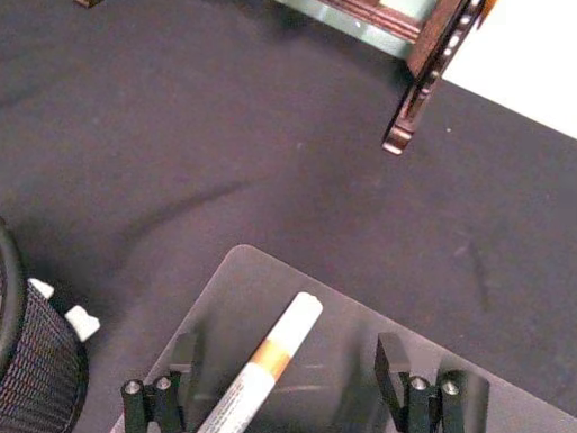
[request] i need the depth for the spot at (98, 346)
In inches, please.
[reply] 7.9 inches.
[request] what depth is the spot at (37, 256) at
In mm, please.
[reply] 216 millimeters.
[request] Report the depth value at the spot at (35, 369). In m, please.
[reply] 0.134 meters.
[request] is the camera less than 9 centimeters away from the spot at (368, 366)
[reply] No.
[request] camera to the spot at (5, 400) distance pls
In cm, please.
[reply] 11.8 centimeters.
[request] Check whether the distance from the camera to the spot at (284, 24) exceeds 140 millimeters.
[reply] Yes.
